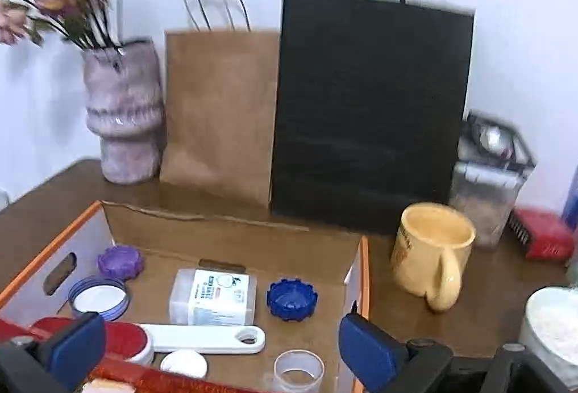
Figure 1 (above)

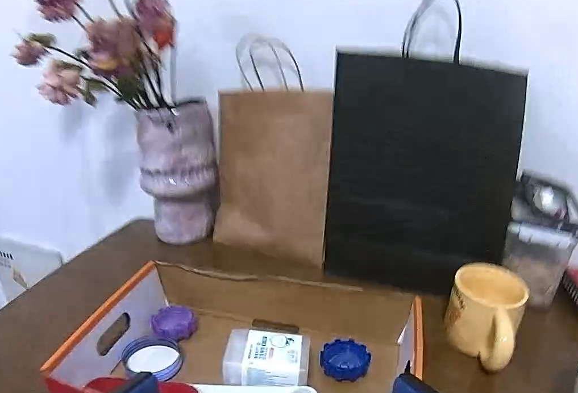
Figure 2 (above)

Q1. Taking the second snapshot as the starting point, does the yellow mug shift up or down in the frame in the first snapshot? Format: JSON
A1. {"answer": "up"}

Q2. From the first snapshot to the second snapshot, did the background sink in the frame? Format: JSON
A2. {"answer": "yes"}

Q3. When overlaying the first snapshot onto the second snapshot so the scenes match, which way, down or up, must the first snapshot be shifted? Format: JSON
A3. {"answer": "down"}

